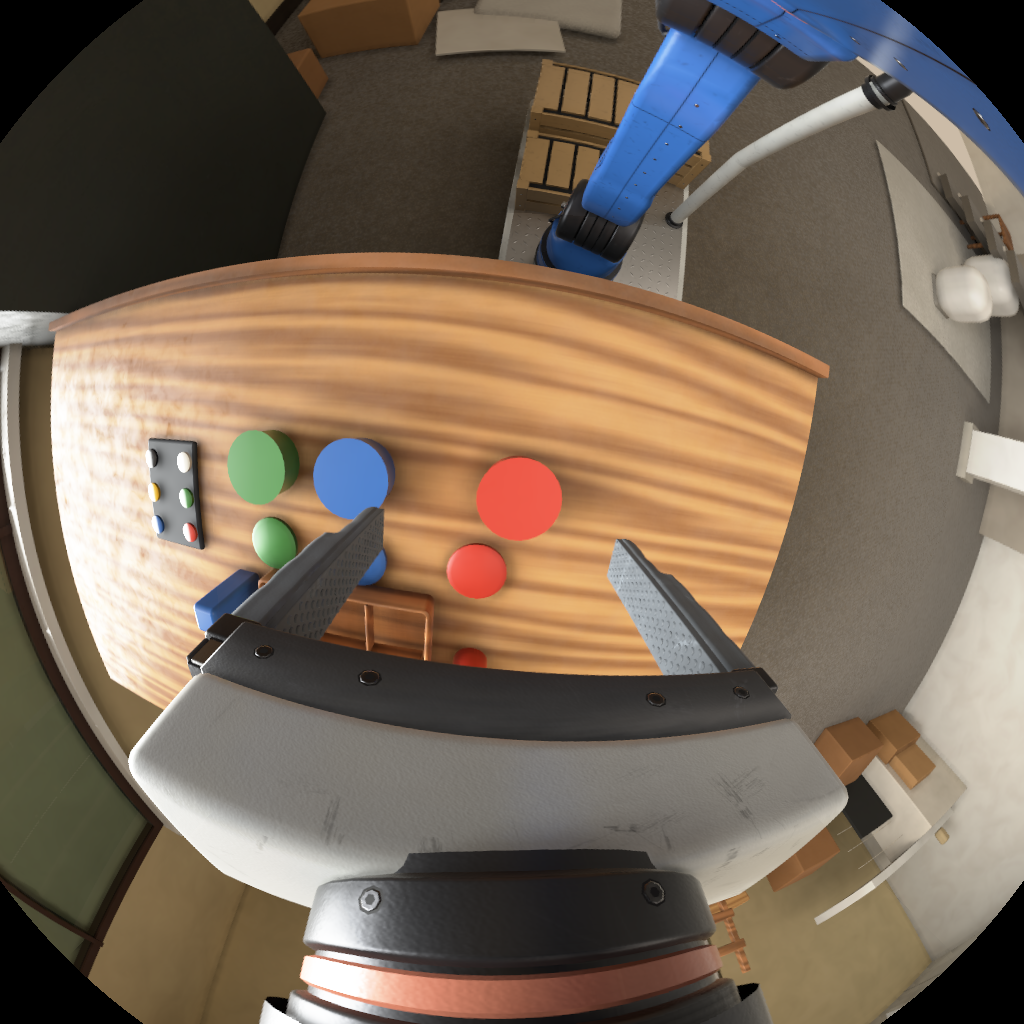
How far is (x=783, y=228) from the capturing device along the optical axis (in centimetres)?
102.9

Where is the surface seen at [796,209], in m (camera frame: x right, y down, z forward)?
(1.307, -1.389, 0.990)

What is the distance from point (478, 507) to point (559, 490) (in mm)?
94

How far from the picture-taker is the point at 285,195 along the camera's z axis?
90.3cm

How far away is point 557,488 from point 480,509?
9.1 centimetres

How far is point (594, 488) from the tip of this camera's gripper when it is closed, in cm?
30.2

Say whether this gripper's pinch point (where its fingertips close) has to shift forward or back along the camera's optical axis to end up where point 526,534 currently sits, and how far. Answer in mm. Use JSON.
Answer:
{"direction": "forward", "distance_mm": 237}

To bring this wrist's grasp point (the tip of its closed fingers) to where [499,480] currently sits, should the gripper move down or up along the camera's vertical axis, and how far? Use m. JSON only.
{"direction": "up", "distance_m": 0.053}

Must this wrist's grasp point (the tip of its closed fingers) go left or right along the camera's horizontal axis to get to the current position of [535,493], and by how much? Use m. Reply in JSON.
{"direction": "right", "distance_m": 0.034}

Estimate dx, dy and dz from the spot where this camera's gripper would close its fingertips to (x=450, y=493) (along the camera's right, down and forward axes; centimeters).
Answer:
(-7.1, -4.1, 27.1)

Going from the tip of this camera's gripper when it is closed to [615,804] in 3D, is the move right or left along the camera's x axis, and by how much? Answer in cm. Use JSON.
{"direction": "right", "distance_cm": 2.3}

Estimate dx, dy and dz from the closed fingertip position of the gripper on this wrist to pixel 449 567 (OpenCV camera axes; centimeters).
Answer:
(-7.6, 5.6, 28.7)

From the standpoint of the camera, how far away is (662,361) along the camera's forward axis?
43.8 centimetres

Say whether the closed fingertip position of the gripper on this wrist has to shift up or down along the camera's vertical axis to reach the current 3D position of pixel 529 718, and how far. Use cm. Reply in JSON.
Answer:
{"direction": "down", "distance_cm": 2.0}

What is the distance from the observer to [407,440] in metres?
0.457

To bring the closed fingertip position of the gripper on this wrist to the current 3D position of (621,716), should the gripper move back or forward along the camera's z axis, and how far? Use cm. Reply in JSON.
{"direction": "back", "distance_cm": 14.3}

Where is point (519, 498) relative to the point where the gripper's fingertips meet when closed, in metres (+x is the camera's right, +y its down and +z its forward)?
(0.016, -0.033, 0.224)

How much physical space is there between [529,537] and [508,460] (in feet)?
0.309

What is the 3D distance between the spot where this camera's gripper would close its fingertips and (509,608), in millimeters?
342

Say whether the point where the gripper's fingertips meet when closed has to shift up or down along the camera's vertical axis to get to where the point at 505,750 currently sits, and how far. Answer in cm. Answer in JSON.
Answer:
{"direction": "down", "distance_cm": 2.1}
